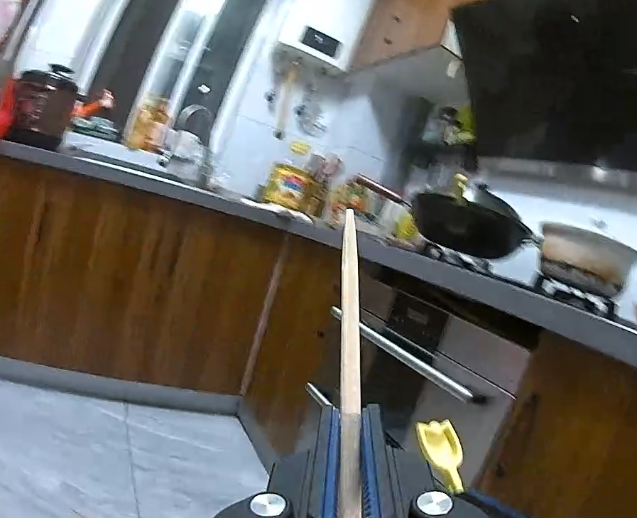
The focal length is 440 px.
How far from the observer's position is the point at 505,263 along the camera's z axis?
4.379 ft

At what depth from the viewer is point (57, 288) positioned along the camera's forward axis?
1.234m

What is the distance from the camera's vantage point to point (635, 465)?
40.0cm

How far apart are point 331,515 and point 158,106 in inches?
80.99

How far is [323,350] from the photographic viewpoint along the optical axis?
115.3 cm

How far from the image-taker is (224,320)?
1.504 m

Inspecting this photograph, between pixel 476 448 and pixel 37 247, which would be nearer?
pixel 476 448

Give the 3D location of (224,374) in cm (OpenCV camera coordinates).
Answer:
(-35.1, 41.5, 154.1)

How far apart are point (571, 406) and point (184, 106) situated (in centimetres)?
196.4

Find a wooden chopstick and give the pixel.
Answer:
[349, 417]

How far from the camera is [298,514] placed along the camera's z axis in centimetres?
7.3

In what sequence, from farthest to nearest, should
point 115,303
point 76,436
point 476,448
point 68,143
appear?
point 68,143 > point 115,303 > point 76,436 > point 476,448

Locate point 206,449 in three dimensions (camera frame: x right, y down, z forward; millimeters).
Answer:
(-378, 613, 1304)

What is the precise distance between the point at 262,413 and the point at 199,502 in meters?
0.425

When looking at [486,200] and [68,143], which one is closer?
[486,200]

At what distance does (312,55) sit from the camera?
185.4 cm

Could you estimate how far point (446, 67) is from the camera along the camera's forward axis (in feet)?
4.942

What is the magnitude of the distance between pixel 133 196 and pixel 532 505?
1.323m
